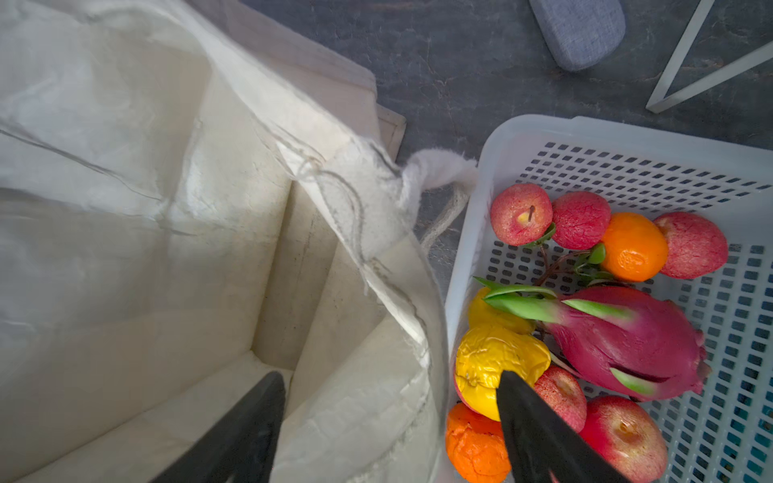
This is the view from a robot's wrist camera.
Operator: To bring the orange at (634, 242) and the gripper together by moving only the orange at (634, 242), which way should it go in the camera view: left or right?
Robot: Left
Operator: If I widen the canvas only on the side where the red apple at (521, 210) lies relative to the gripper, do I extend the right or left edge?
Robot: Right
